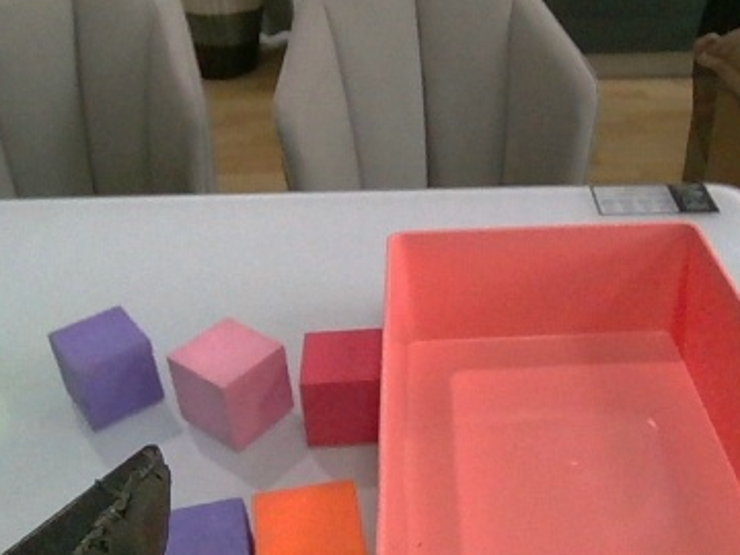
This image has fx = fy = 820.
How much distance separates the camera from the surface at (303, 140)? Approx. 41.3 inches
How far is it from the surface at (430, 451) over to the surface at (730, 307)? Approx. 8.9 inches
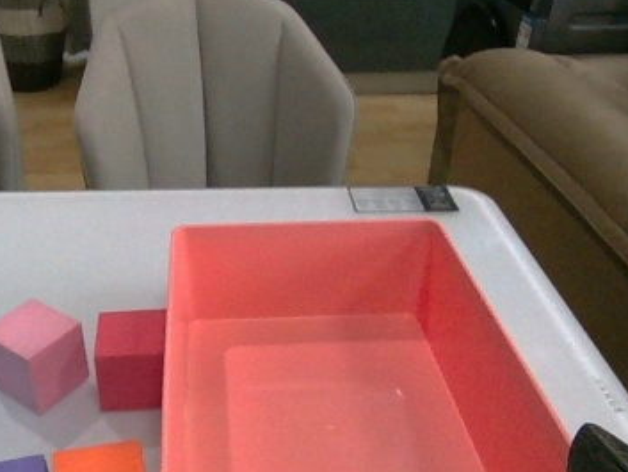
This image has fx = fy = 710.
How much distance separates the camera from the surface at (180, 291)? Approx. 22.2 inches
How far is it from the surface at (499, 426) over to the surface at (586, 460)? Approx. 16.8 inches
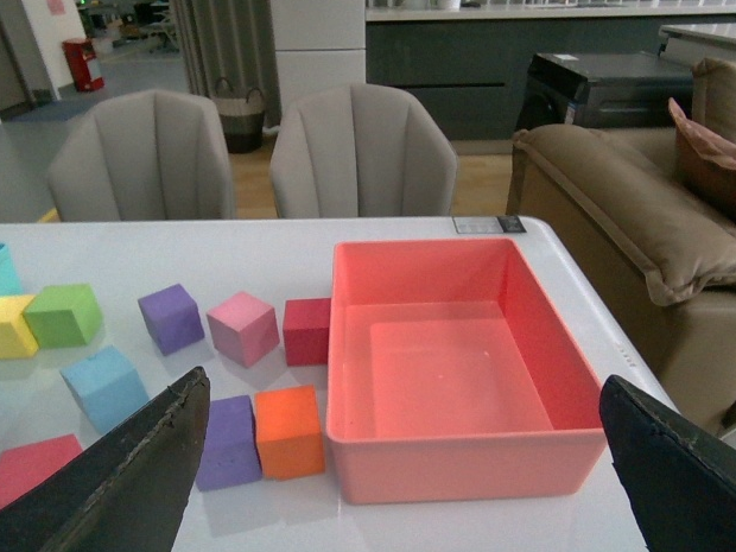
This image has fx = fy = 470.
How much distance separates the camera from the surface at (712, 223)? Approx. 38.7 inches
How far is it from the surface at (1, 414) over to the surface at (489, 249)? Approx. 23.8 inches
